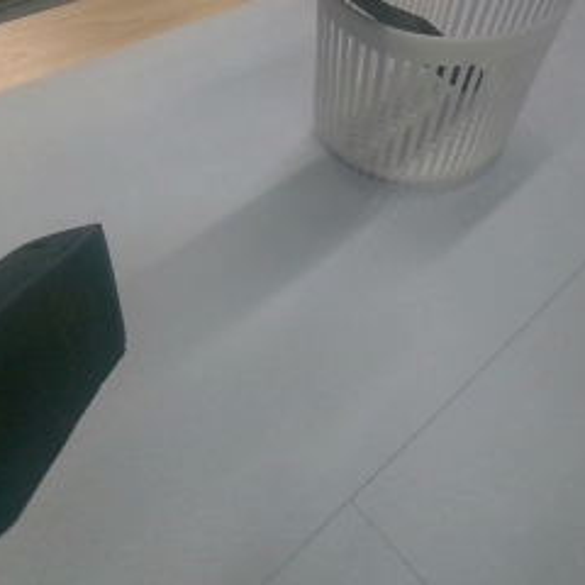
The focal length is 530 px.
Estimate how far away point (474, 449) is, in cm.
22.0
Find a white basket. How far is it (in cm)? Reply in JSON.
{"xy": [422, 93], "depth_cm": 24.2}
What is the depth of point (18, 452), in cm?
6.4
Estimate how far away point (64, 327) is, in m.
0.072
